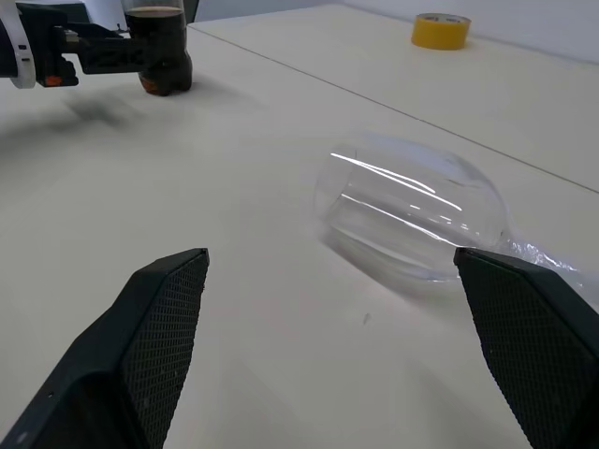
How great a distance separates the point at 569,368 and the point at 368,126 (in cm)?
31.2

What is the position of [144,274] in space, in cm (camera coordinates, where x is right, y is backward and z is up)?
(-3.1, -7.5, -1.1)

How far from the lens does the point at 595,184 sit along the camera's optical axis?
0.283 m

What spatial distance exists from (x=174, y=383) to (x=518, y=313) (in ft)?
0.237

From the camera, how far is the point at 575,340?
6.0 centimetres

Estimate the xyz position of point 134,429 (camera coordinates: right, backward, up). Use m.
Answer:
(-0.027, -0.060, -0.035)

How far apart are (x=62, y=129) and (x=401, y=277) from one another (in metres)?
0.318

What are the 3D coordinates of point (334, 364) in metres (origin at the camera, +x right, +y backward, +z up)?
(0.017, -0.163, -0.063)

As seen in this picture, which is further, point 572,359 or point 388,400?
point 388,400

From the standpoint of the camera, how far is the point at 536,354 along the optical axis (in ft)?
0.225

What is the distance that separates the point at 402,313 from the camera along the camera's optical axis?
0.618 ft

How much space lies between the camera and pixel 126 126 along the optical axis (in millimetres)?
338

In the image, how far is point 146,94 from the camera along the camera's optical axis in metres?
0.399

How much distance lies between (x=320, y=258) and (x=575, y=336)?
0.158 meters

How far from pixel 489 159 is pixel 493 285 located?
266mm

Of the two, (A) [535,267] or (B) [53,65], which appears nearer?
(A) [535,267]

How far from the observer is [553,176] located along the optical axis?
0.966 feet

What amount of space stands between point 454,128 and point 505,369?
12.74 inches

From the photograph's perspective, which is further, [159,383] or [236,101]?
[236,101]

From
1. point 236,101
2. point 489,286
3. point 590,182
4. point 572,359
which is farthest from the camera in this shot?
point 236,101

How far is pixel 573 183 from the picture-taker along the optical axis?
0.938ft

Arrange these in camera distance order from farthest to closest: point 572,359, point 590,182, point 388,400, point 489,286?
point 590,182 > point 388,400 > point 489,286 > point 572,359

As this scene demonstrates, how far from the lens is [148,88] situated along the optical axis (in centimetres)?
38.7
